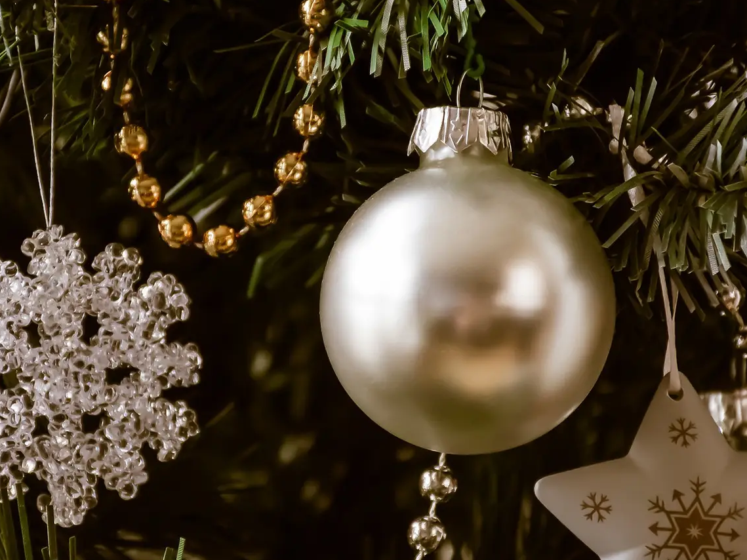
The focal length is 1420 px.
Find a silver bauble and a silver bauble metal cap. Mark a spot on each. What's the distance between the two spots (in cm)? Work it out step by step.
Silver bauble: at (468, 295), depth ≈ 27.2 cm
Silver bauble metal cap: at (460, 130), depth ≈ 29.2 cm
Gap in the image plane ≈ 3.4 cm
Depth gap = 29.2 - 27.2 = 2.0 cm
Distance = sqrt(gap in the image plane^2 + depth gap^2) = sqrt(3.4^2 + 2.0^2) = 3.9 cm
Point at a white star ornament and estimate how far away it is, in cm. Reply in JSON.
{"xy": [683, 503], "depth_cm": 31.8}
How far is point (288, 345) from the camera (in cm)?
38.2
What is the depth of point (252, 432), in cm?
38.5
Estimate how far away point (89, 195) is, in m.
0.384
